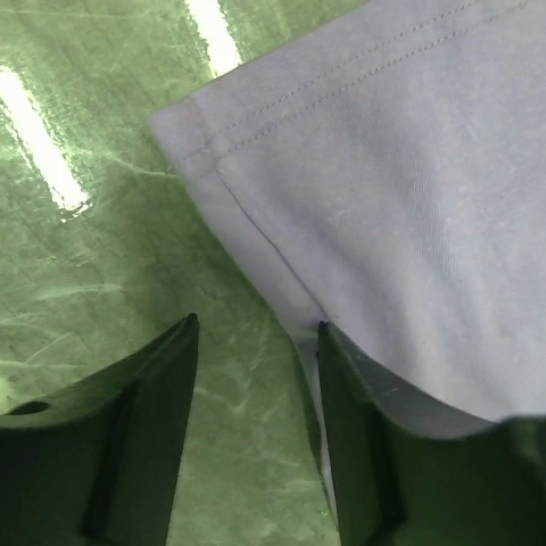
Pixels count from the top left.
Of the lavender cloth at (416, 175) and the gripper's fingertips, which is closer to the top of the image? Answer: The lavender cloth at (416, 175).
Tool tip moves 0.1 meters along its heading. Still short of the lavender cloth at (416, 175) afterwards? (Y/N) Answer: N.
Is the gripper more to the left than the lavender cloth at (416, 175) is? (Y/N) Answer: Y.
